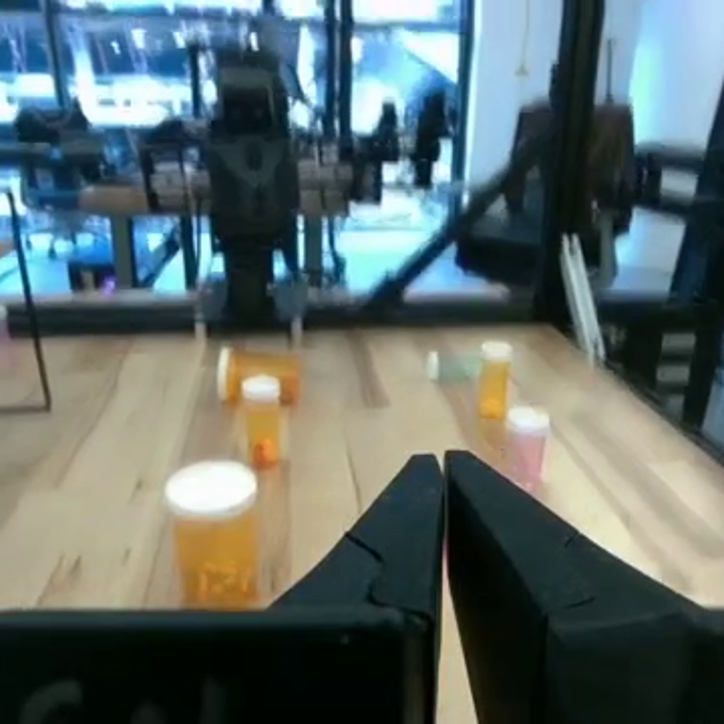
Q1. Which way is the round white cap @ (x=525, y=419), left or right of the gripper jaws?
A1. right

Q2. What advance is still needed to bring the fingertips level with the round white cap @ (x=525, y=419)? Report lengths in centimeters. Number only.
A2. 28.4

